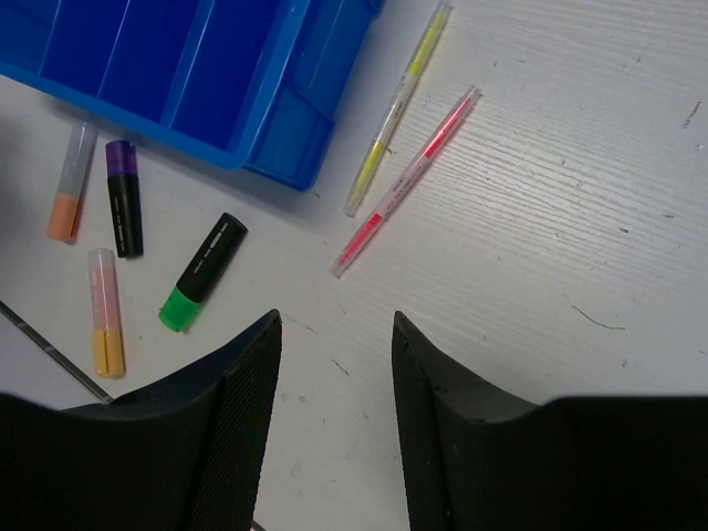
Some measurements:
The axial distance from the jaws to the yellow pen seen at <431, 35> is 22 cm.
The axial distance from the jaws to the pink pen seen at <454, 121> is 17 cm.
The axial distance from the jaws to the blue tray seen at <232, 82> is 23 cm.
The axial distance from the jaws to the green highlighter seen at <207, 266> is 14 cm.
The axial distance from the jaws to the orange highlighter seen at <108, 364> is 10 cm.
